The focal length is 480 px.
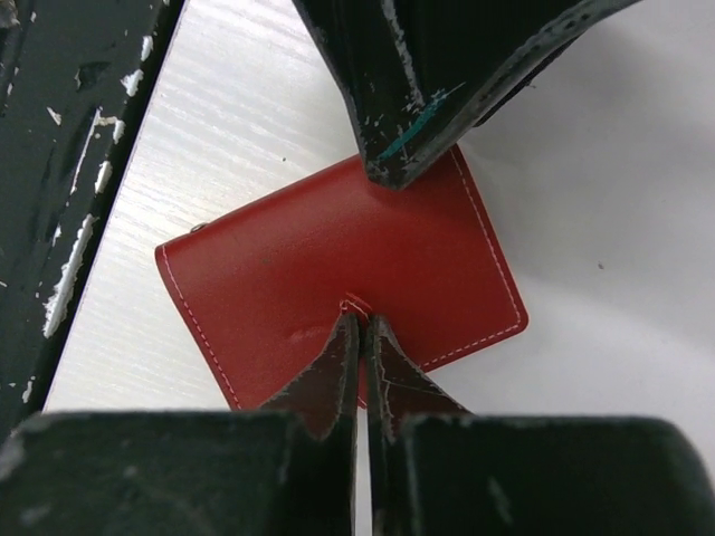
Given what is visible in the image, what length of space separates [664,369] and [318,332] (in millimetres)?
135

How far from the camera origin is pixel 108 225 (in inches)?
6.78

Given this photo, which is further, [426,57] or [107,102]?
[107,102]

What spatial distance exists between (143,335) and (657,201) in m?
0.195

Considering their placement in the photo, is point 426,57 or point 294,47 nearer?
point 426,57

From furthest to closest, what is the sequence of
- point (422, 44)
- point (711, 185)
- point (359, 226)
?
1. point (711, 185)
2. point (359, 226)
3. point (422, 44)

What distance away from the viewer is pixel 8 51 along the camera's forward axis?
16.4 centimetres

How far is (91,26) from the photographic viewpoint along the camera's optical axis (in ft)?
0.535

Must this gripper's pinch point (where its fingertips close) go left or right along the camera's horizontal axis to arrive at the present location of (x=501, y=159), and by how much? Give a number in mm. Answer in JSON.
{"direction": "right", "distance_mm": 50}

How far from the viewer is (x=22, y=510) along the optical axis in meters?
0.030

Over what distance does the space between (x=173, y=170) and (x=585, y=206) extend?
0.148 meters

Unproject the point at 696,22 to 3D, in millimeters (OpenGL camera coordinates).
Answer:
(120, 87, -167)

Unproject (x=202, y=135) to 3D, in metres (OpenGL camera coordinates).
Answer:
(-0.054, 0.046, -0.169)

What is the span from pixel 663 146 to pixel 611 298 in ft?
0.191

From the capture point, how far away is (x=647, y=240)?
176mm

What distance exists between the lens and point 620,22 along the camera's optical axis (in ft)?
0.547

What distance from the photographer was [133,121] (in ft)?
0.551

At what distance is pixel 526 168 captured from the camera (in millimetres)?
172

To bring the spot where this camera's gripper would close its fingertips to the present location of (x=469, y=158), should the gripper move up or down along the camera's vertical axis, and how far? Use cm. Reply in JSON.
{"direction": "up", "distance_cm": 5.7}

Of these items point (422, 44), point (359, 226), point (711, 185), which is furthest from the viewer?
point (711, 185)

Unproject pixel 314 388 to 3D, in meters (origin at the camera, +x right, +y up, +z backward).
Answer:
(-0.008, -0.022, -0.088)

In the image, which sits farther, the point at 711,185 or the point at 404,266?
the point at 711,185

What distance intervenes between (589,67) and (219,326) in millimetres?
155

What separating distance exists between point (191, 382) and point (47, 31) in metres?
0.130

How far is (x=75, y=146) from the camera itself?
0.551 ft

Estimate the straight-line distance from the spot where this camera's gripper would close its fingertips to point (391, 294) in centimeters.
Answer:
1.4

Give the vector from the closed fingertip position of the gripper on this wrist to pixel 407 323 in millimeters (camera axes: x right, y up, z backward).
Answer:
(14, -1, -7)
